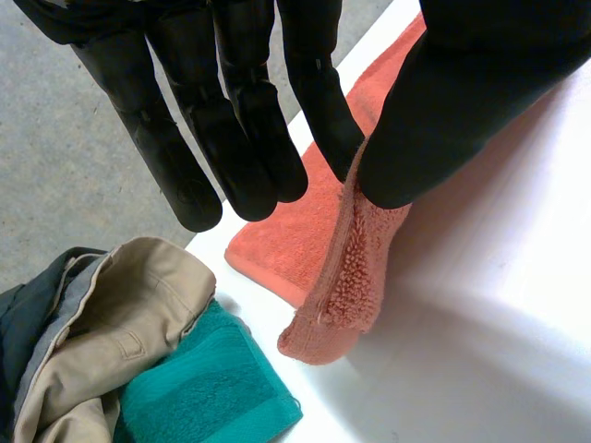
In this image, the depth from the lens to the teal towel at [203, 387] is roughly 23.5 cm.
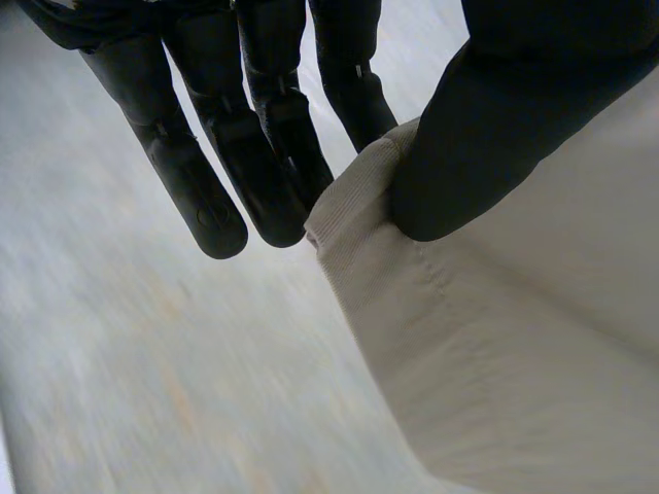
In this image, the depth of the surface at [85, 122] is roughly 83.6 cm.
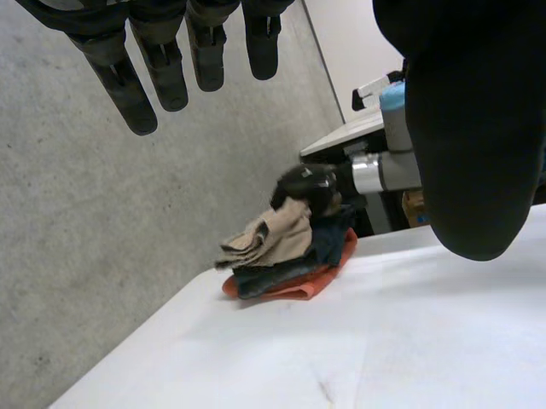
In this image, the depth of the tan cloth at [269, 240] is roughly 56.4 cm.
